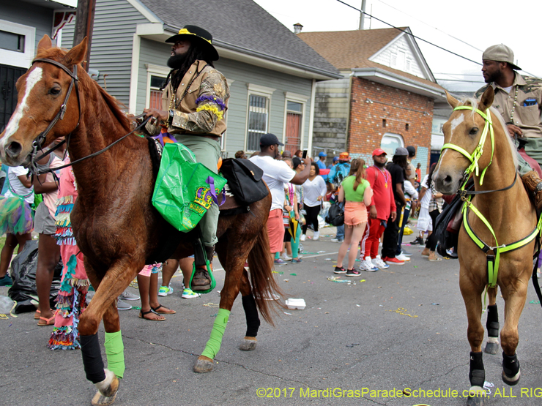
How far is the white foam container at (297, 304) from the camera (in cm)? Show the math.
Endpoints: (285, 303), (306, 304)
Real span ≈ 27.4 cm
Span in pixels = √((306 − 285)² + (304 − 303)²) = 21 px
Focal length ≈ 500 px
Distance = focal length × real span ÷ span in pixels = 500 × 27.4 ÷ 21 = 652.4 cm
